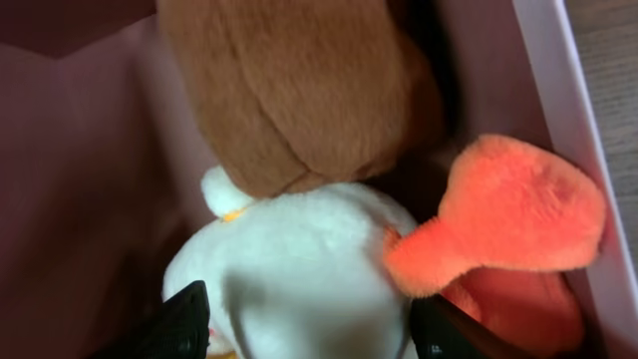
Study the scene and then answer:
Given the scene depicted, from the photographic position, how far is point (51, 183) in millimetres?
164

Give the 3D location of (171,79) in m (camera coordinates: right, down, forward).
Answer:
(-0.075, -0.052, 0.169)

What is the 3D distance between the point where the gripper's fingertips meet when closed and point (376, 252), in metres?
0.022

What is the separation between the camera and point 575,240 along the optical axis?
6.6 centimetres

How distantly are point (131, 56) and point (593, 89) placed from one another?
0.222 m

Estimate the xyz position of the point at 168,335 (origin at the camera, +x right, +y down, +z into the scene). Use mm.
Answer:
(-30, 33, 66)

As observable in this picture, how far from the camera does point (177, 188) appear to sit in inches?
6.85

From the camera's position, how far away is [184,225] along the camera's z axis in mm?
176

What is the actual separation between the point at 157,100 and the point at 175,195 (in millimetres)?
52

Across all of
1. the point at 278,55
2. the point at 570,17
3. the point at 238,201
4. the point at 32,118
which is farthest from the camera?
the point at 32,118

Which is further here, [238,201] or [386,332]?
[238,201]

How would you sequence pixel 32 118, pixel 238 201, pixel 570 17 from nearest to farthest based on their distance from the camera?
pixel 238 201 < pixel 570 17 < pixel 32 118

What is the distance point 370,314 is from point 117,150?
16.2 centimetres

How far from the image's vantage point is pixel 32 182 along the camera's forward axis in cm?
15.5

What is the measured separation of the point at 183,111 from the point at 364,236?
123mm

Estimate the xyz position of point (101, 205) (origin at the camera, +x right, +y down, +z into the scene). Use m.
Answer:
(-0.121, 0.016, 0.180)

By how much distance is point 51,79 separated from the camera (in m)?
0.173

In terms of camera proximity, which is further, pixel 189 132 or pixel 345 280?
pixel 189 132

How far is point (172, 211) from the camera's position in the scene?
0.578ft

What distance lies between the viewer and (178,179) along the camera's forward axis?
173mm

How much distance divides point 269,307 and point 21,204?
134 mm

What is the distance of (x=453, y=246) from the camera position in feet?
0.259

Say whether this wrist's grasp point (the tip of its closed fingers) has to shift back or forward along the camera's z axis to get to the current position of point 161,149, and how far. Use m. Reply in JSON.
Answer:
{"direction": "forward", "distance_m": 0.079}

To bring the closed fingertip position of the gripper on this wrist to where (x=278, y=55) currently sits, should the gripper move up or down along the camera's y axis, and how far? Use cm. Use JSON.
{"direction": "up", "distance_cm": 6.7}

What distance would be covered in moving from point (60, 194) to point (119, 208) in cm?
2.8

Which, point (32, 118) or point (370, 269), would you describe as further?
point (32, 118)

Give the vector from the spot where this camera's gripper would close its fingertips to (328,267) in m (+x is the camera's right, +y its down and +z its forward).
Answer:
(0.004, -0.009, 0.000)
